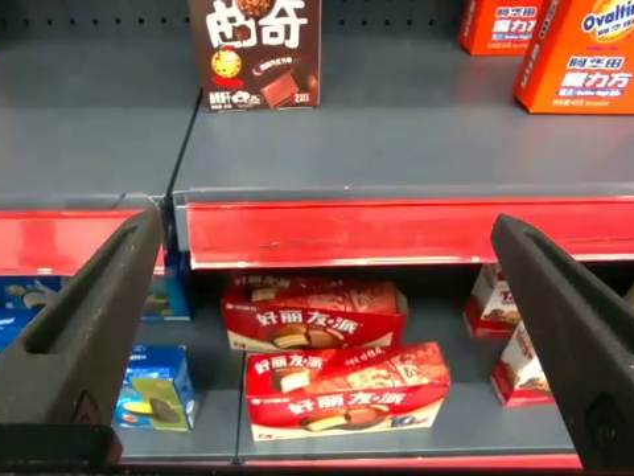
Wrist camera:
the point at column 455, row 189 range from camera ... 25.9 cm.
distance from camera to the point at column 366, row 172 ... 27.1 cm.
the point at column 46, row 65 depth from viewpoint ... 40.7 cm.
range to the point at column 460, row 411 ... 56.5 cm.
